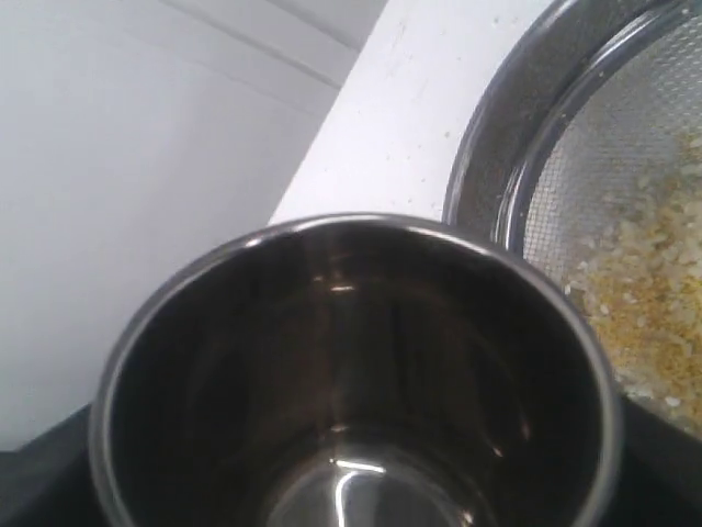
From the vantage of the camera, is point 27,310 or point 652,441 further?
point 27,310

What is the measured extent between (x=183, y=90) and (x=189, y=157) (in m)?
0.100

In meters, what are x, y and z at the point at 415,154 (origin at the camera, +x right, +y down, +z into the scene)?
(0.037, -0.048, 0.305)

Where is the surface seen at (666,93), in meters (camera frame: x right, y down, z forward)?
(0.123, -0.056, 0.212)

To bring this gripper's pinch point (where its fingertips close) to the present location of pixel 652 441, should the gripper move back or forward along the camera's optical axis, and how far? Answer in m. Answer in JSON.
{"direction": "back", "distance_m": 0.050}

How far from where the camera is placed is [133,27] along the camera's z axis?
0.675 metres

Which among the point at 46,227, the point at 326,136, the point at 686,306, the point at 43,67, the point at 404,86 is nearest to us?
the point at 686,306

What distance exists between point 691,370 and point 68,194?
0.748m

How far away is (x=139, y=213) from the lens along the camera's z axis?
80.4cm

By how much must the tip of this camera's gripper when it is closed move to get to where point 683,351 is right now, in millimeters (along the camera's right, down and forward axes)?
(114, 7, 69)

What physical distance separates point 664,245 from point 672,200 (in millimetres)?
17

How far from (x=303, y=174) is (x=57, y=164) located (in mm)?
483

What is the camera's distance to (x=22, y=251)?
29.29 inches

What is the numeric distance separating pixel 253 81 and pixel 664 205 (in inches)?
26.76

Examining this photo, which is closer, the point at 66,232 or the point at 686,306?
the point at 686,306

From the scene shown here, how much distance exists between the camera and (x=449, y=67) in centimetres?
30.2

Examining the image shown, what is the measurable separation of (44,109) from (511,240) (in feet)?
2.103

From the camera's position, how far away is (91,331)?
867mm

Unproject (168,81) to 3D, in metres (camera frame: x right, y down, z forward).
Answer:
(-0.243, -0.211, 0.730)

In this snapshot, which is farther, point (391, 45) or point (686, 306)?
point (391, 45)

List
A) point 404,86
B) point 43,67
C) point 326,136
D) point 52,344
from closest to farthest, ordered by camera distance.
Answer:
point 404,86
point 326,136
point 43,67
point 52,344

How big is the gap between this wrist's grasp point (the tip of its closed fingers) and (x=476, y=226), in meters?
0.121

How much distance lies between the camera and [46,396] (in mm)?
890

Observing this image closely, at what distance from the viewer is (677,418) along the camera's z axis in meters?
0.184

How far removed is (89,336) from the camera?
34.35 inches

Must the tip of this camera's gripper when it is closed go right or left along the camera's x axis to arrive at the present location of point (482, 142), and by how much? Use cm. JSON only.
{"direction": "right", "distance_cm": 5.1}

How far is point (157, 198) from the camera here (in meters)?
0.807
